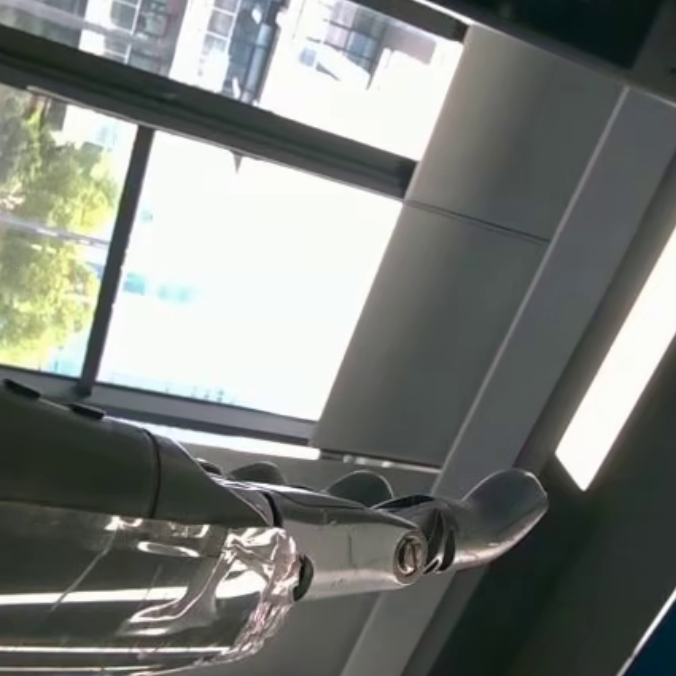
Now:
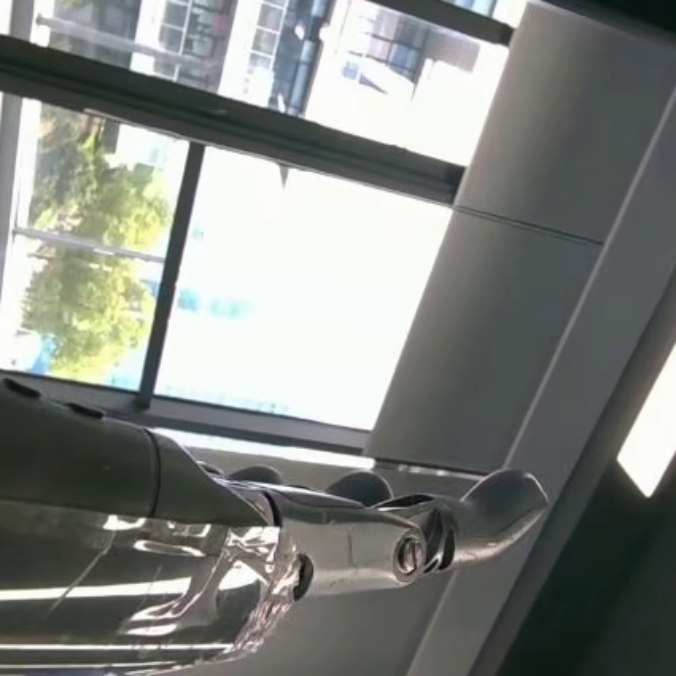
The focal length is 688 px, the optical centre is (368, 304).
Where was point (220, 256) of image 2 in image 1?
[168, 242]
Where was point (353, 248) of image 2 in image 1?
[304, 238]
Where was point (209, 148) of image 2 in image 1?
[158, 132]
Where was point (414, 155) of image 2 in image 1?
[367, 147]
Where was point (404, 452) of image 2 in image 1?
[350, 443]
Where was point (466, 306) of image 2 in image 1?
[415, 299]
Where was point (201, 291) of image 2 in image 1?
[148, 275]
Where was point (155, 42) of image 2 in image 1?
[106, 18]
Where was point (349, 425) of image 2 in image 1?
[295, 415]
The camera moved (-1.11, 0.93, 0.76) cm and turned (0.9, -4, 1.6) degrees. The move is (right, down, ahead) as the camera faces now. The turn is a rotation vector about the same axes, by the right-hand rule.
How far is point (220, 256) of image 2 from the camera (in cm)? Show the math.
Match in image 1: (168, 242)
Lens distortion: small
Without the rotation = (168, 242) rotated by (-0.9, 4, -1.6) degrees = (218, 259)
Shift in y = 259 − 256 = 3 px, too small to triangulate
Depth by eye ≈ 275.5 cm
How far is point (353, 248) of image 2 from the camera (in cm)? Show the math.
Match in image 1: (304, 238)
Lens distortion: small
Without the rotation = (304, 238) rotated by (-0.9, 4, -1.6) degrees = (351, 250)
Shift in x = 351 − 353 = -2 px, too small to triangulate
Depth by eye ≈ 282.2 cm
